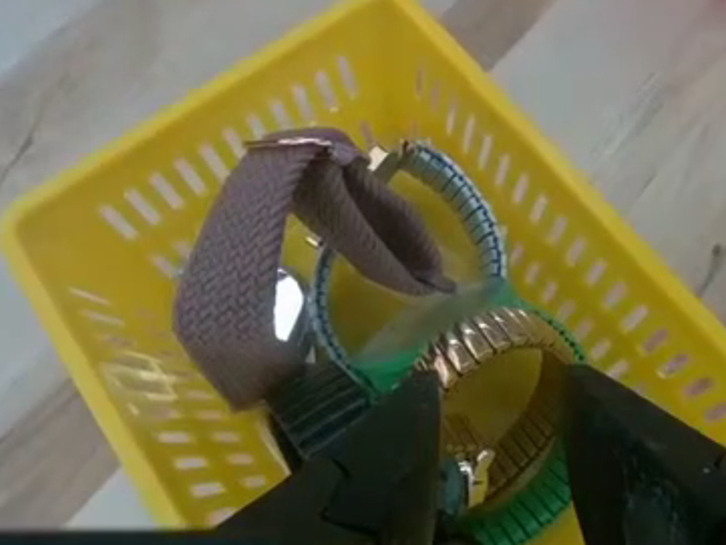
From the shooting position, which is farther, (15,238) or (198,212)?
(198,212)

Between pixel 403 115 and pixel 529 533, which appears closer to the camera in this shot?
pixel 529 533

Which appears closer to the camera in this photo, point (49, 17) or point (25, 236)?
point (25, 236)

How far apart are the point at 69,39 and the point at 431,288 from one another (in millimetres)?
174

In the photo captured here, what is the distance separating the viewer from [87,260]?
170mm

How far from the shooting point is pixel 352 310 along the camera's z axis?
18.5 centimetres

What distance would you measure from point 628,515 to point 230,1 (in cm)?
22.6

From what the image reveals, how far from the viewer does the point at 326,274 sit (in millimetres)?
175

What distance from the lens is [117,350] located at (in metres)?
0.161

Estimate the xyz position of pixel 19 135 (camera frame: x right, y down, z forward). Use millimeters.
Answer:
(-114, -46, 235)

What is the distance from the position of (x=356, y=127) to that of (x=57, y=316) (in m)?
0.094

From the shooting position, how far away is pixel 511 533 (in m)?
0.148

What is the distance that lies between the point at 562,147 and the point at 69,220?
14.4 centimetres

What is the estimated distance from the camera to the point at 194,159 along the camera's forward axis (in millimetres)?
172

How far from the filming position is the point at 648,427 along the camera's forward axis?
0.077 meters

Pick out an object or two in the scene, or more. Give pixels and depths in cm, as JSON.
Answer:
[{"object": "yellow basket", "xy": [161, 232], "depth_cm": 18.3}, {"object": "brown strap watch", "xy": [252, 284], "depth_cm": 13.2}]

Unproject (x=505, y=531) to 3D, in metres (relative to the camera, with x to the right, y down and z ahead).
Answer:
(0.034, 0.061, 0.148)

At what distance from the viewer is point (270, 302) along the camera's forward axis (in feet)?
0.435
